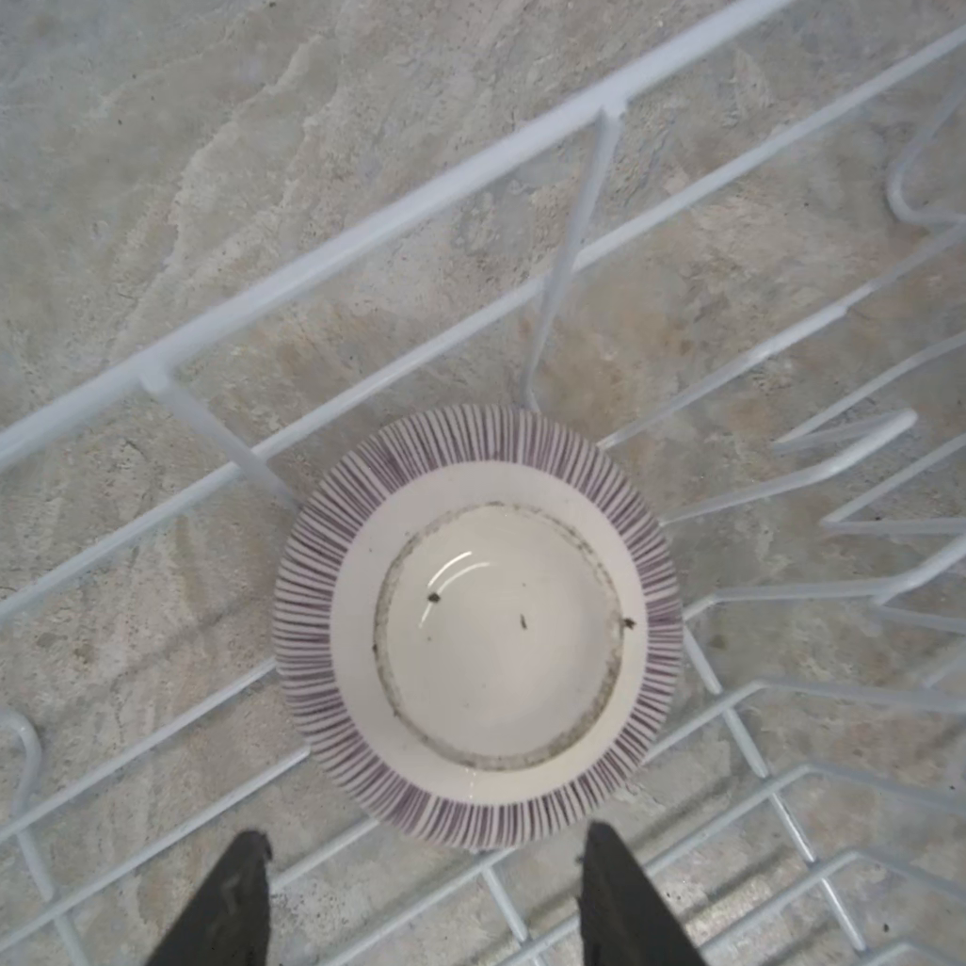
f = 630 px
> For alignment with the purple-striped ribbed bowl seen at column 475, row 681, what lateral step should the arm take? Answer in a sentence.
The off-center distance of the purple-striped ribbed bowl seen at column 475, row 681 from the gripper centerline is 1.4 cm to the right.
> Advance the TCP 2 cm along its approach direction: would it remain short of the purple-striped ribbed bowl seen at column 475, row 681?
Yes
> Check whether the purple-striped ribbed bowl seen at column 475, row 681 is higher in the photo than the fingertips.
Yes.
